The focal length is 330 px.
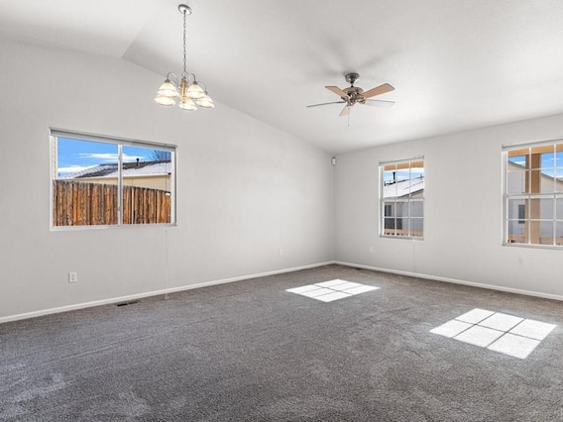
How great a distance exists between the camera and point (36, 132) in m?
3.90

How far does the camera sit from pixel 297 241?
6843 mm

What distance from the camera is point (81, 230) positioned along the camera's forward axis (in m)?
4.24

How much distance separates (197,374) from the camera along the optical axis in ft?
8.21

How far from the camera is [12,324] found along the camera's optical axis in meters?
3.63

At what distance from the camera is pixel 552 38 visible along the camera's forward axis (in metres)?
3.02

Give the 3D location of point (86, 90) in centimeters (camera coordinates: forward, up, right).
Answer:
(423, 153, -248)

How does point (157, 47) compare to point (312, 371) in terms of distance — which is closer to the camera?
point (312, 371)

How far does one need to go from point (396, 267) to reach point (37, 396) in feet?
18.7

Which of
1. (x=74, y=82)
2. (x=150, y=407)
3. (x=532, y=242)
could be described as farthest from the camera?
(x=532, y=242)

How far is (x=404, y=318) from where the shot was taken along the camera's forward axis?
12.4ft

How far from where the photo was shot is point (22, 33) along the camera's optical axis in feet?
12.0

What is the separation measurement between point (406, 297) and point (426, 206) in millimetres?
2084

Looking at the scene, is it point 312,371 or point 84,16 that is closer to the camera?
point 312,371

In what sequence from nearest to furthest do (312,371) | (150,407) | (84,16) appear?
(150,407), (312,371), (84,16)

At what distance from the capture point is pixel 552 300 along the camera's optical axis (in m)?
4.50

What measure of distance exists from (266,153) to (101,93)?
2848 millimetres

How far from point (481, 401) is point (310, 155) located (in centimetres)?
556

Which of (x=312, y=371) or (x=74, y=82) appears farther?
(x=74, y=82)

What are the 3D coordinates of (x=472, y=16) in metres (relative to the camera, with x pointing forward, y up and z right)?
(2.92, 1.71, 1.68)

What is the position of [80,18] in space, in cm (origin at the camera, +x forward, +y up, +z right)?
(353, 204, -213)

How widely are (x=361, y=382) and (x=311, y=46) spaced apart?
11.0ft

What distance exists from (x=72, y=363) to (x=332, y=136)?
5.33 m
